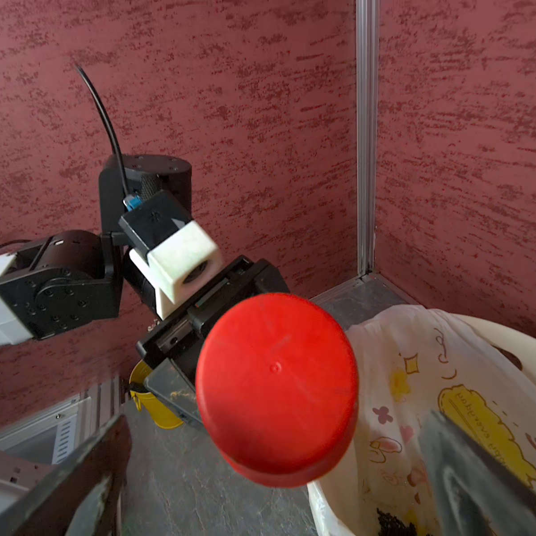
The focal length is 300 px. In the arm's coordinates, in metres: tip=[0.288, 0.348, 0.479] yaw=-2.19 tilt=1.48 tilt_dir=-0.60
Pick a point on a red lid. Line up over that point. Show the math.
Red lid: at (276, 382)
Where the gripper would land: (281, 458)
Offset right in the picture ≈ 0.000 m
Offset up in the picture ≈ 0.019 m
Picture right, in the arm's axes = (cos(yaw), sin(yaw)) = (cos(-2.19), sin(-2.19)) = (-0.580, -0.814)
Picture up, in the arm's axes = (-sin(yaw), cos(yaw)) = (0.814, -0.580)
Move = offset right × picture right + offset up × picture up = 0.000 × (-0.580, -0.814) + 0.019 × (0.814, -0.580) = (0.015, -0.011) m
Target = tip + move = (0.288, 0.348) + (0.015, -0.011) = (0.303, 0.337) m
Distance to move = √(0.015² + (-0.011)²) = 0.019 m
Lined up before the move (within 0.02 m)? 0.019 < 0.02, so yes
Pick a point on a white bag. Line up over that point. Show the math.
White bag: at (428, 367)
Where the gripper would land: (281, 458)
Offset right in the picture ≈ 0.139 m
Offset up in the picture ≈ 0.175 m
Picture right, in the arm's axes = (cos(yaw), sin(yaw)) = (cos(-2.19), sin(-2.19)) = (-0.580, -0.814)
Picture up, in the arm's axes = (-sin(yaw), cos(yaw)) = (0.814, -0.580)
Move = offset right × picture right + offset up × picture up = 0.139 × (-0.580, -0.814) + 0.175 × (0.814, -0.580) = (0.062, -0.215) m
Target = tip + move = (0.288, 0.348) + (0.062, -0.215) = (0.350, 0.133) m
Distance to move = √(0.062² + (-0.215)²) = 0.224 m
Lined up before the move (within 0.02 m)? 0.224 ≥ 0.02, so no
